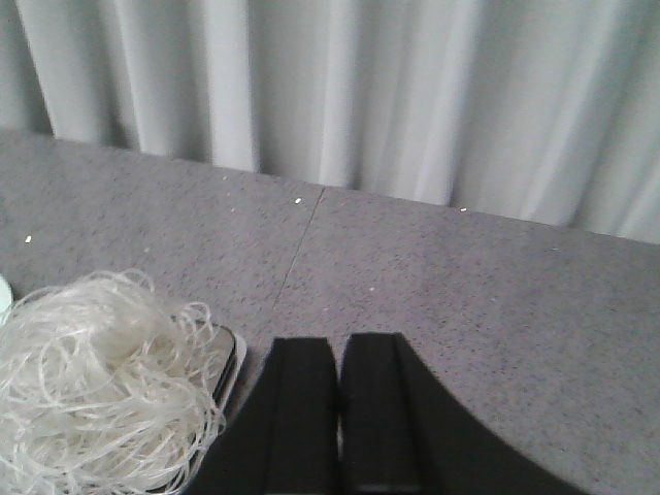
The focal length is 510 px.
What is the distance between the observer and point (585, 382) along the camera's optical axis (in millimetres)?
462

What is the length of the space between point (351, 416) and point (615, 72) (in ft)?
1.980

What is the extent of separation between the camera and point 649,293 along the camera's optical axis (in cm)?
56.9

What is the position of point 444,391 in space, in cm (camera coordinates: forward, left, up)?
(8.6, -2.0, -2.6)

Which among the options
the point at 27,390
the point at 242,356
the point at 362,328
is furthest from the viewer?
the point at 362,328

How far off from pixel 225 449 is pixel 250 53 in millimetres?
591

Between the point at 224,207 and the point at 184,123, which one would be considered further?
the point at 184,123

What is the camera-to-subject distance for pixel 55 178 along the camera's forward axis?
646mm

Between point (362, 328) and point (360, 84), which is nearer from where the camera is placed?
point (362, 328)

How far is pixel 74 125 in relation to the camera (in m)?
0.730

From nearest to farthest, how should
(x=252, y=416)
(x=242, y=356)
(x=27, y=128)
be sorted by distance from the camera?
(x=252, y=416) < (x=242, y=356) < (x=27, y=128)

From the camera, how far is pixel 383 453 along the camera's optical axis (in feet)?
0.249

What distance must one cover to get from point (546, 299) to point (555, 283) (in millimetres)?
33

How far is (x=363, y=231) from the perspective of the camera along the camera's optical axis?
61.5 cm

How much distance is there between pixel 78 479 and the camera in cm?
31.0

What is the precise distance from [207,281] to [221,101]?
25.9 centimetres

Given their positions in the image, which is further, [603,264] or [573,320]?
[603,264]

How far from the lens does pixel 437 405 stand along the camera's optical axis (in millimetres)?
81

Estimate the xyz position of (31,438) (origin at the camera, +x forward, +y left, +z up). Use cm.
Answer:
(29.8, 17.2, -11.8)

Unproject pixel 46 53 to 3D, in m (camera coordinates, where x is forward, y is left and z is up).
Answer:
(0.666, 0.363, 0.237)

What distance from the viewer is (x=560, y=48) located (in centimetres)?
56.8

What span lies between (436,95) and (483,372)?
1.068 feet

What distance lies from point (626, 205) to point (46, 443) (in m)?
0.668
